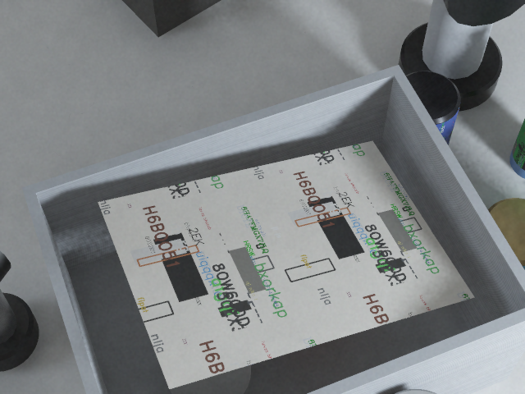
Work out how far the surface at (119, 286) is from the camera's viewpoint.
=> Somewhere near 101.2 centimeters.
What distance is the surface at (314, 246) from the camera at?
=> Around 87.0 centimeters.
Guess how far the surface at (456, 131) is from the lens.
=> Approximately 112.0 centimeters.
